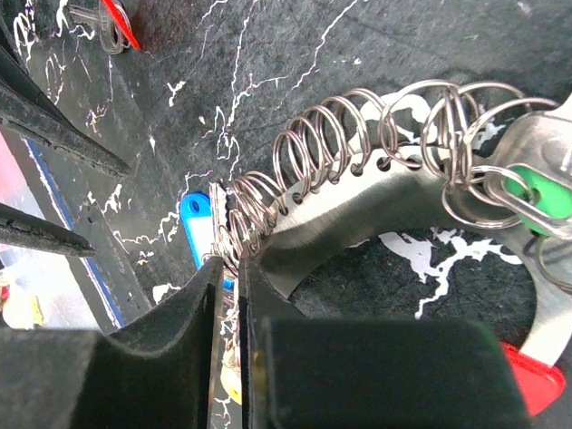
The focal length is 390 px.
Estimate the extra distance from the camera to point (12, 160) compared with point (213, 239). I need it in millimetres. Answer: 191 mm
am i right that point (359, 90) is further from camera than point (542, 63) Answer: yes
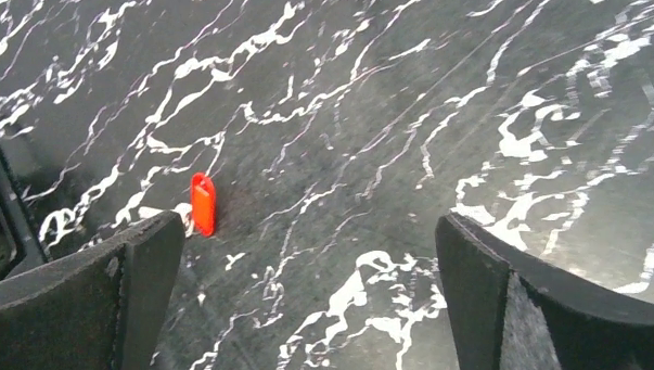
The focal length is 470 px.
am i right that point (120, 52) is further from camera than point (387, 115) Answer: yes
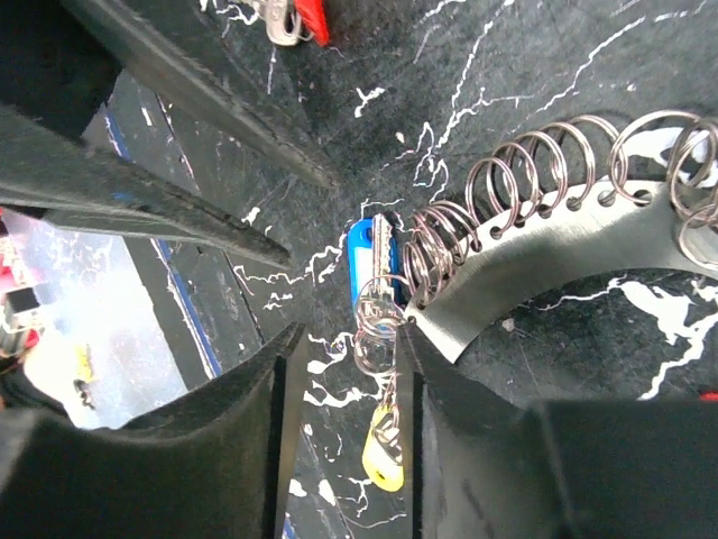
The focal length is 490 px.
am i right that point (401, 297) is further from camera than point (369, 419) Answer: no
